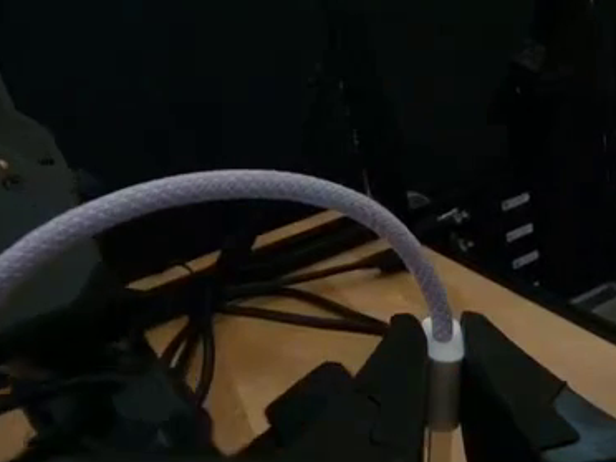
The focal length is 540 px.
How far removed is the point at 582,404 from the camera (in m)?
0.063

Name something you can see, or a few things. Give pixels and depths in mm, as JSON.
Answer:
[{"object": "USB", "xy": [166, 194], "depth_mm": 81}]

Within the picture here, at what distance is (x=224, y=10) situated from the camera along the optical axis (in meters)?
0.983

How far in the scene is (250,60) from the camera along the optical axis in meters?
1.008

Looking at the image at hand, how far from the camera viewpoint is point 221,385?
0.463 metres

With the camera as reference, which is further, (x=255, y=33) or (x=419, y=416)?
(x=255, y=33)

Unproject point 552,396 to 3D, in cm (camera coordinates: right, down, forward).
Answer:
(3.2, 2.2, 6.6)

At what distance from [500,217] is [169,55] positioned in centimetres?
63.1

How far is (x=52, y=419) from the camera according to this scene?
225 mm

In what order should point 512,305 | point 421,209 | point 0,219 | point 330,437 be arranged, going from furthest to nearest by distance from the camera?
point 421,209, point 512,305, point 0,219, point 330,437

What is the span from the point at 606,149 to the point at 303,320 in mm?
1642

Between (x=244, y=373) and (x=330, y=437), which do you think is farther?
(x=244, y=373)

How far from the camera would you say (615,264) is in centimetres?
187.4

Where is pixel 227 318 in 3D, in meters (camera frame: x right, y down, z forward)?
(-0.082, 0.092, 0.577)

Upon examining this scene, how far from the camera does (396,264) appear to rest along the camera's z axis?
57.5 centimetres

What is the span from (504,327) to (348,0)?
41.1 centimetres

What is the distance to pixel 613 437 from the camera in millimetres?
55

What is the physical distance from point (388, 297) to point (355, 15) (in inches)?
12.99
